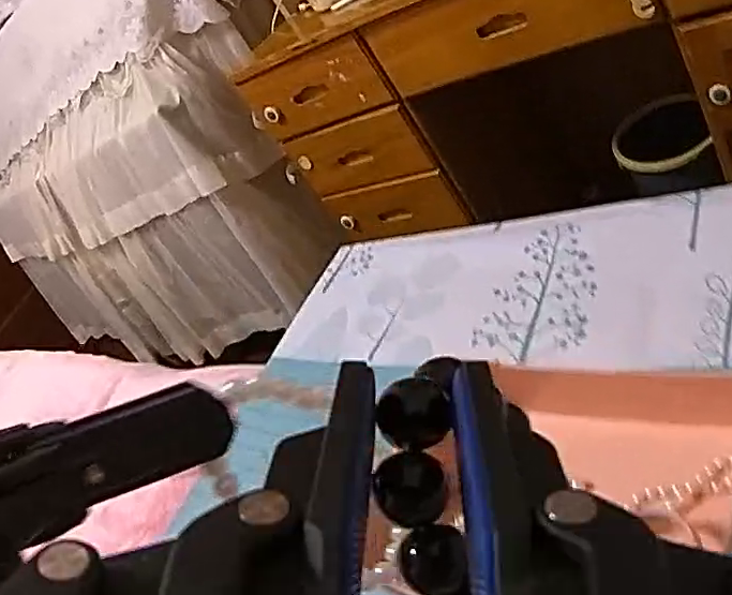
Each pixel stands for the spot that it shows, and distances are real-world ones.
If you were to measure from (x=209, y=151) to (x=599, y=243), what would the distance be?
1080mm

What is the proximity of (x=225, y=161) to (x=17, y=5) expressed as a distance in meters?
1.07

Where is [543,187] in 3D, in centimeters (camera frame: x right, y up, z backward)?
(40.2, 24.5, -143.0)

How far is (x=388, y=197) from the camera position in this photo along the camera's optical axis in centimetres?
130.9

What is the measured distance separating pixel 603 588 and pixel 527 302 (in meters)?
0.37

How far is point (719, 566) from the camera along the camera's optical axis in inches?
2.86

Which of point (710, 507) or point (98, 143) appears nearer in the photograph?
point (710, 507)

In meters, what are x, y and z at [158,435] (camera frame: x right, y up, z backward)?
(-0.050, -0.034, -0.152)

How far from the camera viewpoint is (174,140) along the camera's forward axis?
131.4 centimetres

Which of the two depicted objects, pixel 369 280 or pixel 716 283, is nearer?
pixel 716 283

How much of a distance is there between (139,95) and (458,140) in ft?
2.29

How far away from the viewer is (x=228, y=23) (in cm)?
132.7

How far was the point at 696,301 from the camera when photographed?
337 mm

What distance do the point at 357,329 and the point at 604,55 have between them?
1070 mm

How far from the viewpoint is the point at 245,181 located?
1.40 meters

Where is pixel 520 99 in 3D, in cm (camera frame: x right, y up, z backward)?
(33.7, 43.0, -136.2)

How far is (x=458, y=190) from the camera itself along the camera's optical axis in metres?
1.22

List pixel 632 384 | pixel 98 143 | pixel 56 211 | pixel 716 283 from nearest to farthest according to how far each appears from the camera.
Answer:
pixel 632 384 → pixel 716 283 → pixel 98 143 → pixel 56 211

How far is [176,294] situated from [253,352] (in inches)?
10.57

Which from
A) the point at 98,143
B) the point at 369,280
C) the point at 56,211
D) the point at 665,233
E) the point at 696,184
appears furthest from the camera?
the point at 56,211

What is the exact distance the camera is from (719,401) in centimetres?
25.9

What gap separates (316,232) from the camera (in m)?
1.51

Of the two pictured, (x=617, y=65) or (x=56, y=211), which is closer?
(x=617, y=65)
